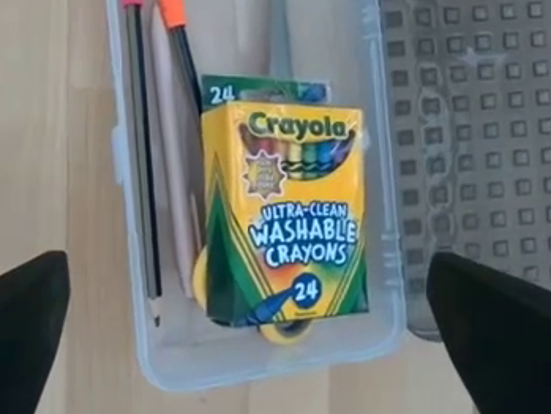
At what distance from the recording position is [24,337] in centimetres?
8.3

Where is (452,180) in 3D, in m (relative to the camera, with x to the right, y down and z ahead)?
(0.098, -0.015, 0.303)

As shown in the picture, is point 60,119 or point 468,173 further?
point 468,173

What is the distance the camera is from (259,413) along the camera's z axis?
0.265 meters

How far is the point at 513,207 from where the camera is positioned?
0.319m

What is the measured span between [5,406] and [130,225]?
0.136m

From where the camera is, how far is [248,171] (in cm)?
21.5

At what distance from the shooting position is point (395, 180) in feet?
0.946

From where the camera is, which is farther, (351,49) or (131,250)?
(351,49)

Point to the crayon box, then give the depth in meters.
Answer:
[281,209], 0.220 meters

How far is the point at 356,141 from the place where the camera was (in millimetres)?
244

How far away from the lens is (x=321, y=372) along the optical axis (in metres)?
0.279

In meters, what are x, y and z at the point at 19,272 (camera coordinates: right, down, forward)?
(-0.047, 0.012, 0.088)

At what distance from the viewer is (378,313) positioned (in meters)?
0.257

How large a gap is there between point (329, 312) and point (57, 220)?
5.26 inches

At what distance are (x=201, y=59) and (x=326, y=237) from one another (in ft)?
0.355

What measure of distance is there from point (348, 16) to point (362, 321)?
16.1cm
